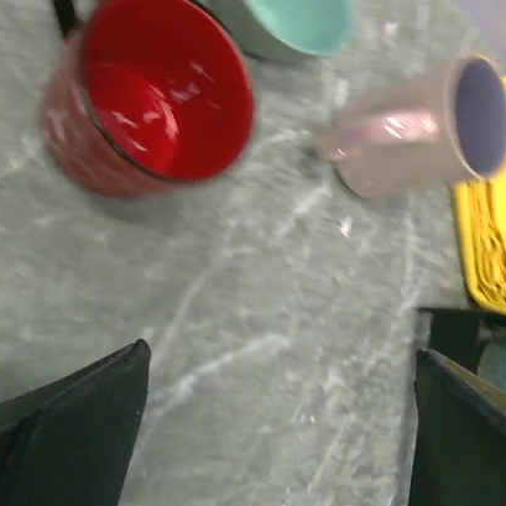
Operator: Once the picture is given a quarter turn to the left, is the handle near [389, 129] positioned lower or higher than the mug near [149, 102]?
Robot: higher
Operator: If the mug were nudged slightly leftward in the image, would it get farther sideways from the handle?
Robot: yes
